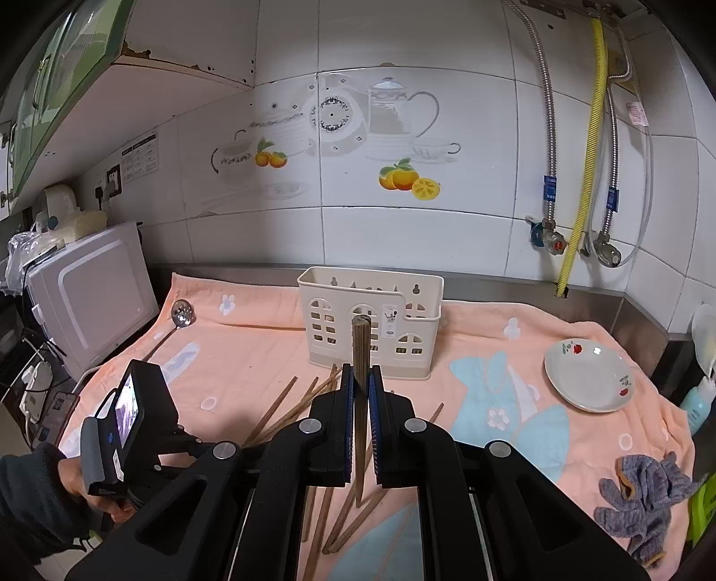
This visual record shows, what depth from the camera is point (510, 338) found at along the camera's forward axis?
17.62 inches

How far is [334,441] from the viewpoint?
73mm

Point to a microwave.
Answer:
(90, 295)

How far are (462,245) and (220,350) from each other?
46.9 cm

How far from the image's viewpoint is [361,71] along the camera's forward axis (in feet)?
1.074

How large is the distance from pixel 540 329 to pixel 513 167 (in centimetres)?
28.8

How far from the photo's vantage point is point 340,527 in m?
0.201

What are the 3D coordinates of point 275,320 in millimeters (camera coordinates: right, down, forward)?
(-154, 31, 506)

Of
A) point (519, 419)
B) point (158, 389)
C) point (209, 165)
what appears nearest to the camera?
point (158, 389)

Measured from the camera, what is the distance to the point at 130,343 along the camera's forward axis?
0.473m

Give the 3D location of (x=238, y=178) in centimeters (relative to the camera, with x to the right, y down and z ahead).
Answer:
(-22.5, -24.0, 45.1)

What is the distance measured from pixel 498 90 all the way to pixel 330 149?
0.302m

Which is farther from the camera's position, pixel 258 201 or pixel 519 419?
pixel 258 201

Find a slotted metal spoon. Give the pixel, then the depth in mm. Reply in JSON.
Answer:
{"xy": [184, 313], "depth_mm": 526}

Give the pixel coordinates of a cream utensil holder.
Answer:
(377, 322)

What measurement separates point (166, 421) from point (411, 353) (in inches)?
12.12

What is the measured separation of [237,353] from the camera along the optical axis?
0.449 m

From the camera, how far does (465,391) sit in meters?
0.363

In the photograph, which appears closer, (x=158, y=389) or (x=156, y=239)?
(x=158, y=389)

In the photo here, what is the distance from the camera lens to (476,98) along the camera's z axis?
1.030 ft

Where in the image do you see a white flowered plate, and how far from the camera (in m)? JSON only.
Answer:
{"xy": [586, 376], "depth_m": 0.337}
